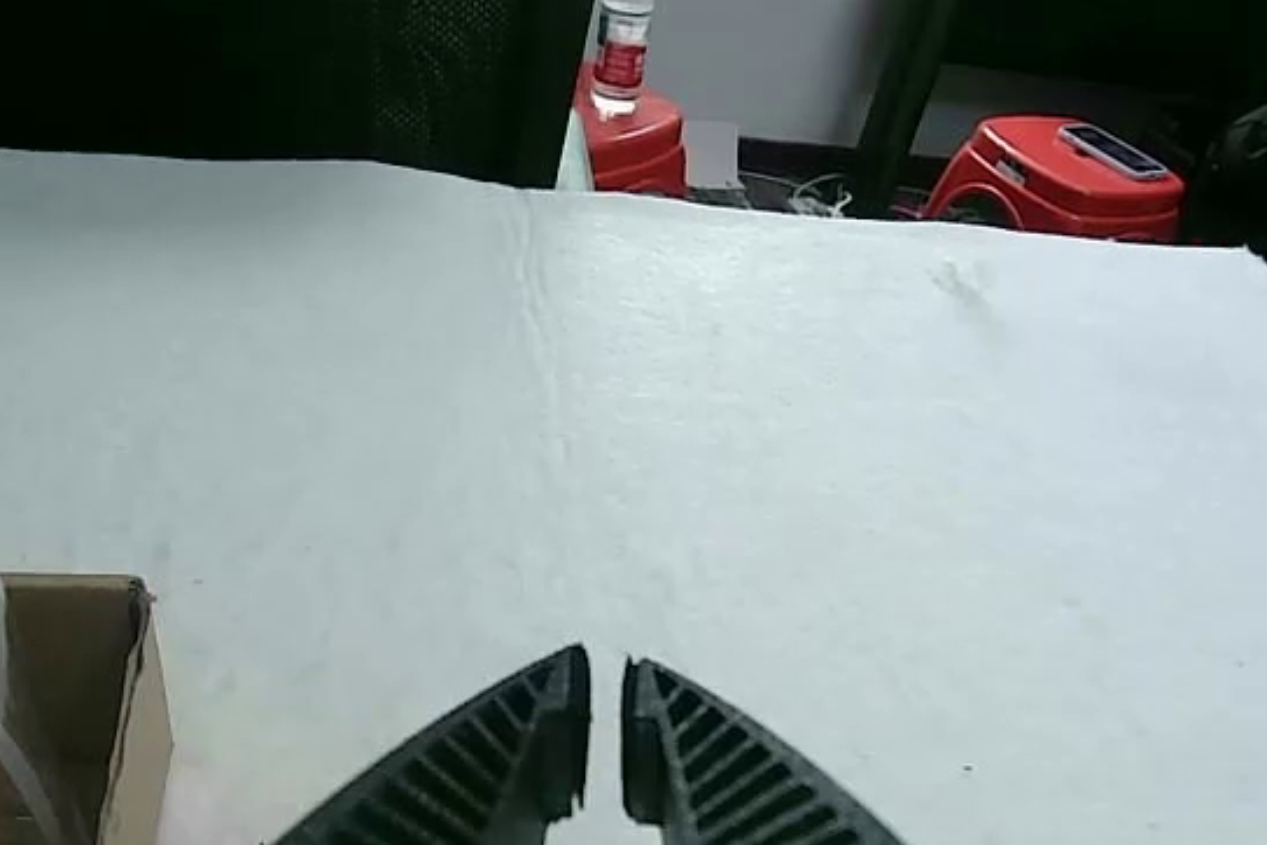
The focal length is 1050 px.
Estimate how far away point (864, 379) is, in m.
0.378
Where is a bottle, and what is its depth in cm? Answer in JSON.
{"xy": [624, 22], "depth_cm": 120.0}
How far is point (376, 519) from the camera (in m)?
0.285
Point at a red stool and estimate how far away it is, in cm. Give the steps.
Location: (1018, 178)
Edge pixels: (952, 162), (1183, 191)
Apparent span = √((1183 - 952)² + (191 - 162)²) = 233 px
True span ≈ 29.2 cm
Distance = focal length × true span / apparent span = 1050 × 29.2 / 233 = 131.6 cm
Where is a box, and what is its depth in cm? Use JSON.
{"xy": [85, 659], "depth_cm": 19.4}
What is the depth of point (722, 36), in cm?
185.2
